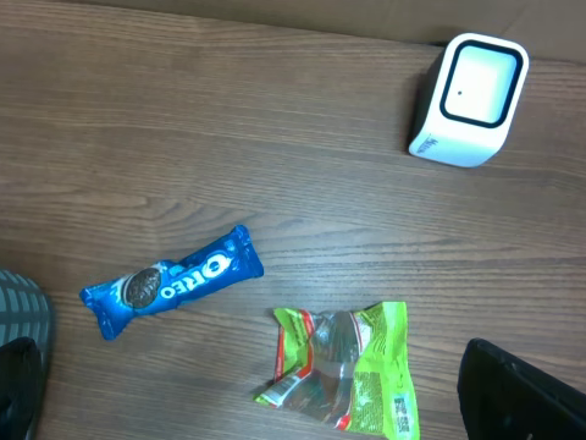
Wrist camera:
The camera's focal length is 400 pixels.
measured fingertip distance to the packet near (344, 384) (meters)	0.333
